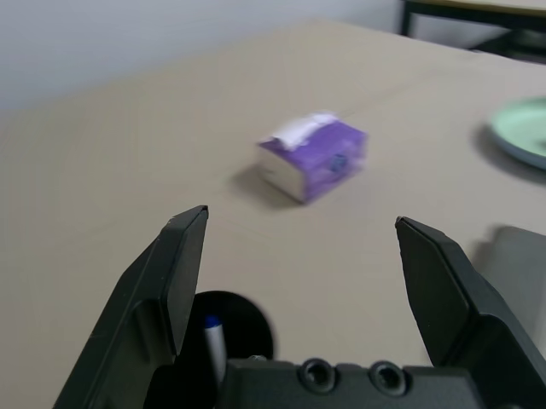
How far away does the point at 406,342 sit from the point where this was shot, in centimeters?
30.2 centimeters
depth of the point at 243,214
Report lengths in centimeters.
44.6 centimeters
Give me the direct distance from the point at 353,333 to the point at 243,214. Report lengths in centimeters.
20.6 centimeters
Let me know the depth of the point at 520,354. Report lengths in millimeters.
70 millimeters
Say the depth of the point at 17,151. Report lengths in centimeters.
63.1 centimeters
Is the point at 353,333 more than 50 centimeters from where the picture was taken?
no
